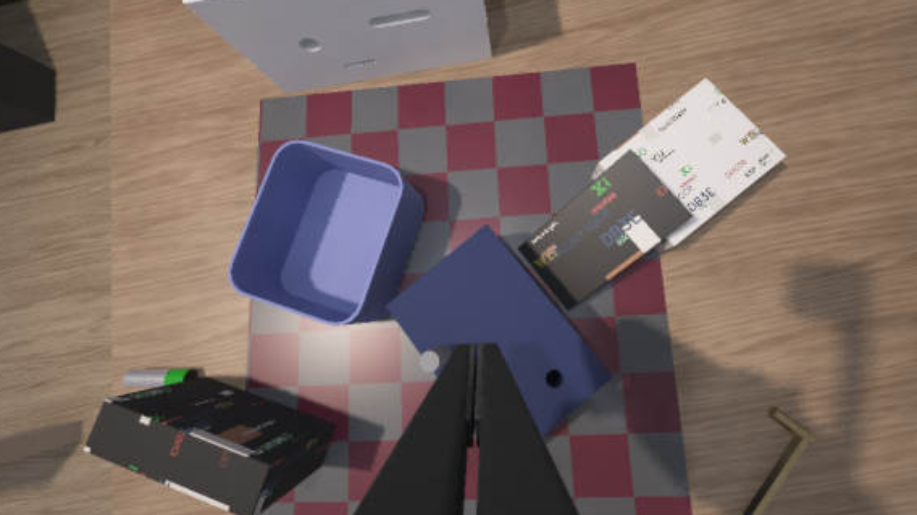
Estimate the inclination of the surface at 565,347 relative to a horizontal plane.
0°

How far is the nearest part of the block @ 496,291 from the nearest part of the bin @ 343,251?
0.5 inches

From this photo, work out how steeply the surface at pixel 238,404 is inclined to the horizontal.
90°

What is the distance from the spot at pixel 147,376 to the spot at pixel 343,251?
6.9 inches

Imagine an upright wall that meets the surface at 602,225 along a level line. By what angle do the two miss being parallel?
67°

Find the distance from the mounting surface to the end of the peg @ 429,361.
1.5 inches

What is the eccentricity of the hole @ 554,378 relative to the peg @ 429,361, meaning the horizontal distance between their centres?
2.8 inches

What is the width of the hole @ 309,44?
0.6 inches

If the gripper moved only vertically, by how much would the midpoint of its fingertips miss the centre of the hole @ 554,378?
1.7 inches

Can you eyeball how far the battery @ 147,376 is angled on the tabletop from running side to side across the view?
0°

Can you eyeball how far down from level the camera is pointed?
78°

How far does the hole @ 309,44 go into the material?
0.3 inches

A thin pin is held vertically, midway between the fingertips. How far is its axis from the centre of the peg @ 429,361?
1.4 inches

